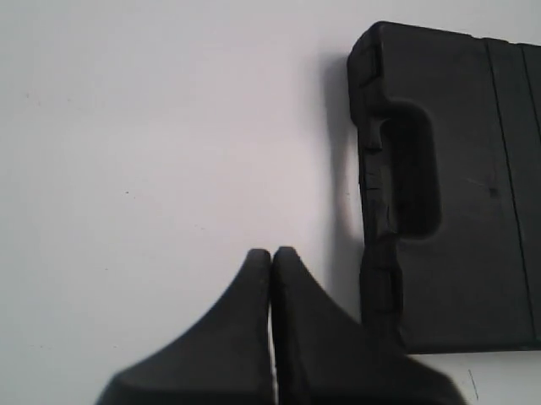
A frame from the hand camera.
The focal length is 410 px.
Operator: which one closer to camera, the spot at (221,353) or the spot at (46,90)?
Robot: The spot at (221,353)
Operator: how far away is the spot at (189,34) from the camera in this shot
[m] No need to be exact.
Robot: 0.38 metres
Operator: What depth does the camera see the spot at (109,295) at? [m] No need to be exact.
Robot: 0.31 metres
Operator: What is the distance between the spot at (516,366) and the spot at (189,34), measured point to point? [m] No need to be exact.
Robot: 0.41 metres
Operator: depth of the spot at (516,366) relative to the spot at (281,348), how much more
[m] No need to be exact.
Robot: 0.27 metres
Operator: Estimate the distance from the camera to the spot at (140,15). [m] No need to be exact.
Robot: 0.37 metres
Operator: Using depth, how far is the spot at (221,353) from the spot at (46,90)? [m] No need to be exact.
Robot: 0.34 metres
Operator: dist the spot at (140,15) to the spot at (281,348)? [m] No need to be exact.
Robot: 0.36 metres
